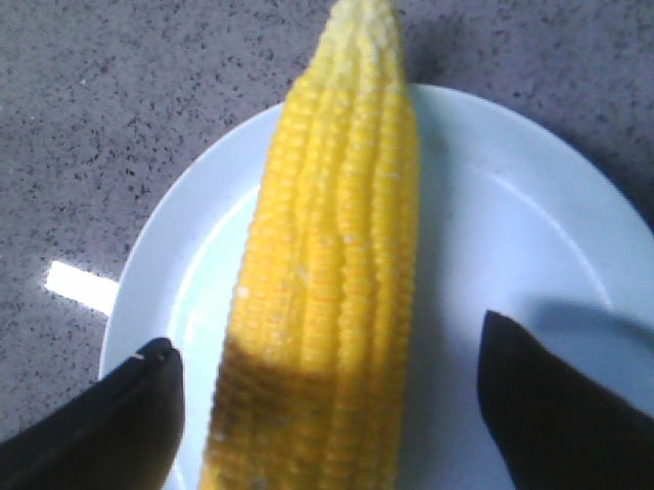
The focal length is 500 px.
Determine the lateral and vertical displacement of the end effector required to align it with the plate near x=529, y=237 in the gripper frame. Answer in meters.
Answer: Right: 0.05 meters, up: 0.02 meters
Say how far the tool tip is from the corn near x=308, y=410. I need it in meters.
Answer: 0.01 meters
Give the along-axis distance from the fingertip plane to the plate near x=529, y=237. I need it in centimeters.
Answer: 3 centimeters
